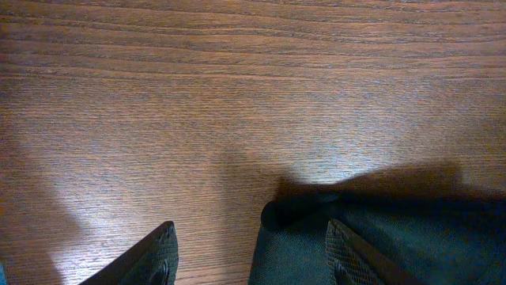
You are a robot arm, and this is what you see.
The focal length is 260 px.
I need to line up with the dark fabric at <441, 237>. How far sideways? A rough figure will do. 138mm to the right
How much distance separates the camera from the dark fabric at <441, 237>? A rough figure will do. 185mm
Where does the dark fabric at <441, 237> lie vertically with respect to the gripper's line of approach, according to the wrist camera? A rough figure will do. 71mm down
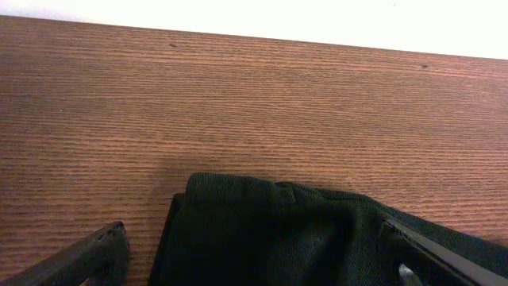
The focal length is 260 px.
How much distance separates the camera from the black fabric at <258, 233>? A rough figure will do. 108mm
